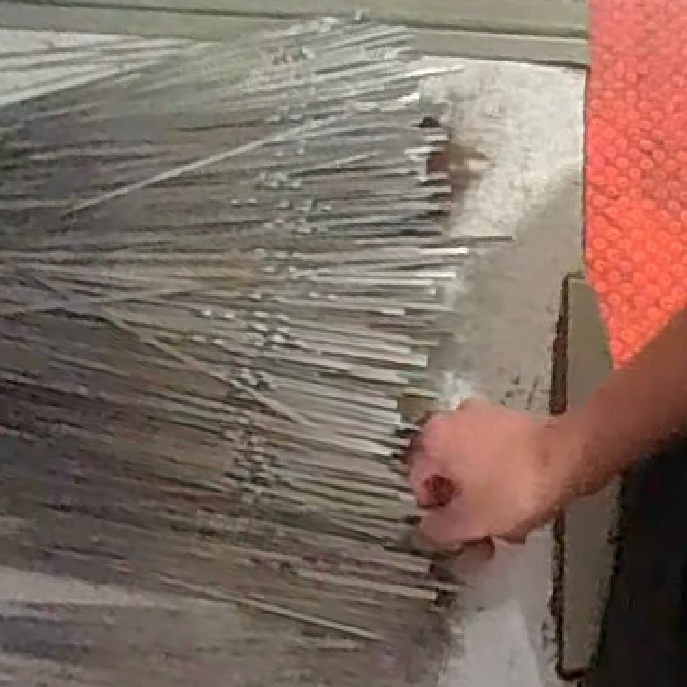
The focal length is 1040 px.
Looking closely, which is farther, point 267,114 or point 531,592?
point 267,114

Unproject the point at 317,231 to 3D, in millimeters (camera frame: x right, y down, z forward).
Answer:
(-19, -84, 776)

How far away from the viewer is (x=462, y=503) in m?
0.62

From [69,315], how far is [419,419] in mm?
263

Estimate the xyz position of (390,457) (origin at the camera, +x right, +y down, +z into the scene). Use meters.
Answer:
(0.031, 0.075, 0.712)

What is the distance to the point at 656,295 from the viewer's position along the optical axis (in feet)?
5.40

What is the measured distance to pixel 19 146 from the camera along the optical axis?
0.81 meters

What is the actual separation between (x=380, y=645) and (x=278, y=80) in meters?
0.43

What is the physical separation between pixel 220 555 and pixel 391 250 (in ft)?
0.81

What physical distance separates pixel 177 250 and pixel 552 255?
10.97 inches

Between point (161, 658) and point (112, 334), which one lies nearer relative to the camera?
point (161, 658)

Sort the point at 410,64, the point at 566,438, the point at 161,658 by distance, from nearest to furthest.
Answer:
the point at 566,438 < the point at 161,658 < the point at 410,64

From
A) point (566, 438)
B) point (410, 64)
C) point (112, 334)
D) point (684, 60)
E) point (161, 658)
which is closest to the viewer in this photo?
point (566, 438)

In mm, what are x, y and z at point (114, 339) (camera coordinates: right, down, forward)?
(-163, -4, 752)

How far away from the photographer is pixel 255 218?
779mm

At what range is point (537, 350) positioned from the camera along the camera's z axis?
752mm

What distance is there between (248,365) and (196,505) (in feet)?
0.34

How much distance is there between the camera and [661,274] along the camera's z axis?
1660mm

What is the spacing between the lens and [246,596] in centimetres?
68.6

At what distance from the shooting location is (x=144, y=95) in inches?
32.49

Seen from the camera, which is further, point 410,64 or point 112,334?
point 410,64

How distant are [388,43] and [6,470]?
1.454ft

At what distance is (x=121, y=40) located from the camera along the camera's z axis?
0.86 metres
